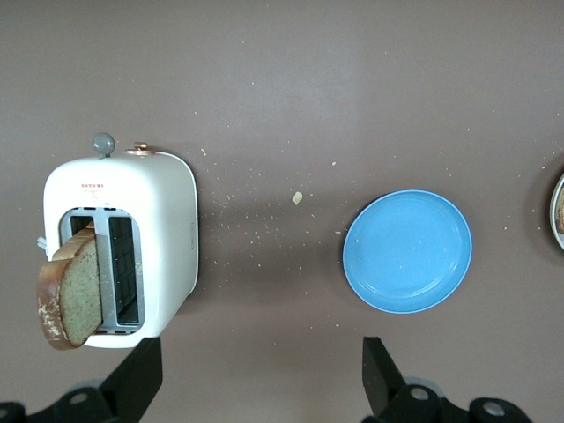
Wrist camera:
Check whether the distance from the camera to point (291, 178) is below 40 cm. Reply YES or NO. NO
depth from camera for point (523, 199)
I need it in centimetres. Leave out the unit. 52.8
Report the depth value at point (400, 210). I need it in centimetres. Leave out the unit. 52.4
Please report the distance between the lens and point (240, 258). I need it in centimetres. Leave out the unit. 54.5
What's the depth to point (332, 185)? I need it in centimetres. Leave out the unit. 52.1
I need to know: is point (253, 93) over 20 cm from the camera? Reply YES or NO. YES
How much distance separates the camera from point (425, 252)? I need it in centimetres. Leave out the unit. 53.9
